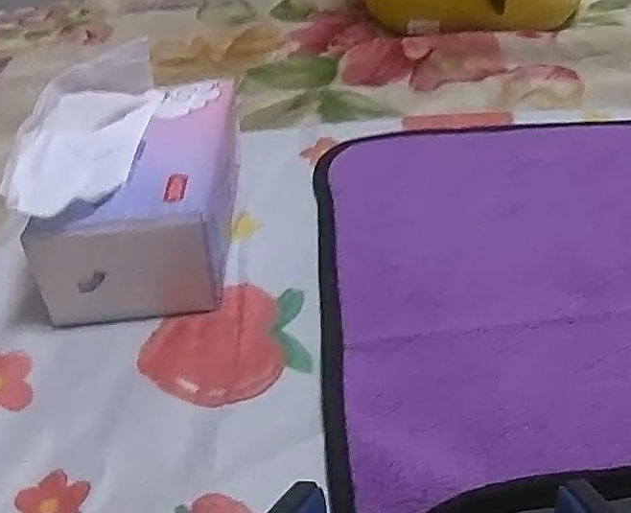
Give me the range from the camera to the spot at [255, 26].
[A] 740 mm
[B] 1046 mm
A
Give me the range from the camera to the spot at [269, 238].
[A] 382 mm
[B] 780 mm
A
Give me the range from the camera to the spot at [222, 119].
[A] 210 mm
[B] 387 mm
B
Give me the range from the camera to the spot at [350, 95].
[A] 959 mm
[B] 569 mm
B
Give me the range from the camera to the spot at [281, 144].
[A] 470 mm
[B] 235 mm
A
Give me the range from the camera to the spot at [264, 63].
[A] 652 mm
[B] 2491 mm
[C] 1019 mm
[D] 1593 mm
A
